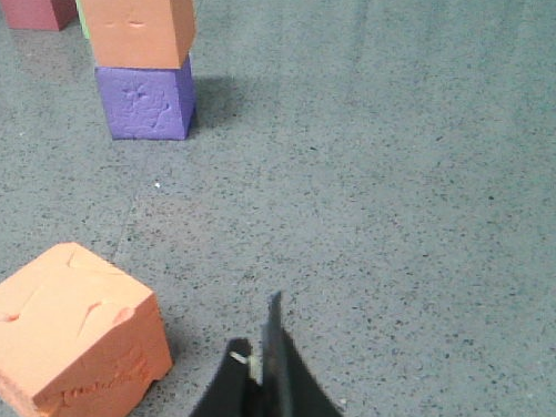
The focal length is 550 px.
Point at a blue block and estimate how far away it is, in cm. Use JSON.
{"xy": [149, 103], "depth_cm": 40.5}
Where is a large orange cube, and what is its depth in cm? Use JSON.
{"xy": [139, 17], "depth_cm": 35.9}
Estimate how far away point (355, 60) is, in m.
0.510
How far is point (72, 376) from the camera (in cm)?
21.5
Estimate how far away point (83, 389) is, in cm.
22.4
